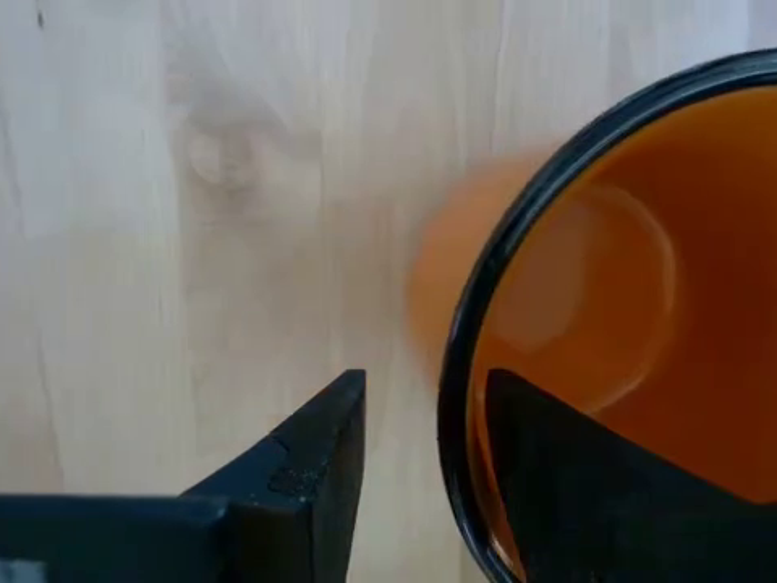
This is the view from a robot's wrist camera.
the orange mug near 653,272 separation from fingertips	4.2 in
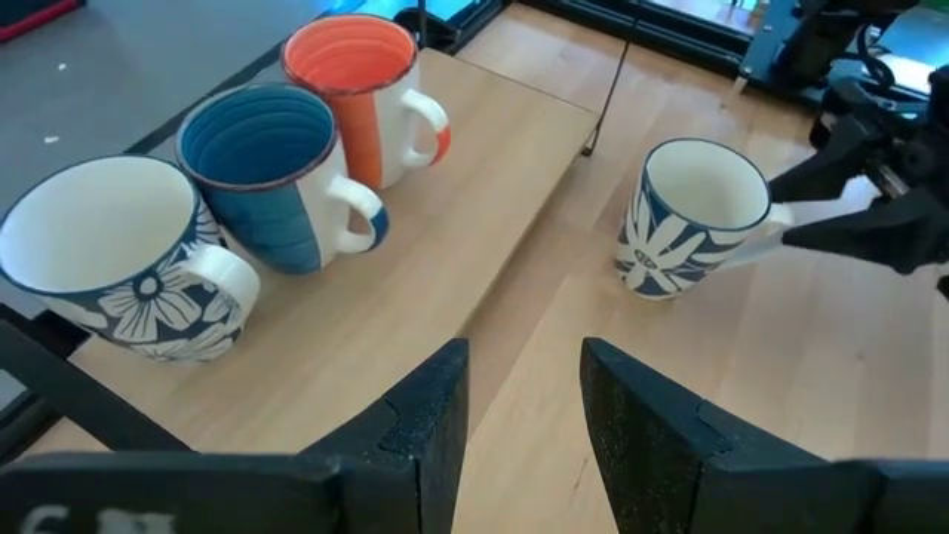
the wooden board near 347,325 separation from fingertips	9.0 in
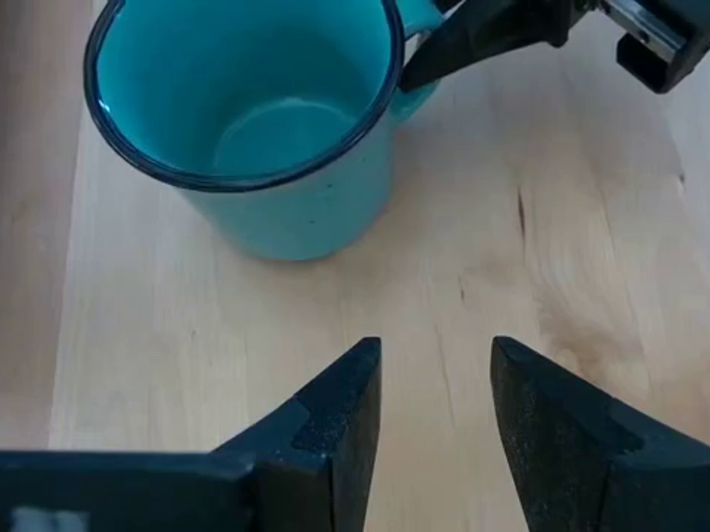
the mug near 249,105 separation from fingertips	7.5 in
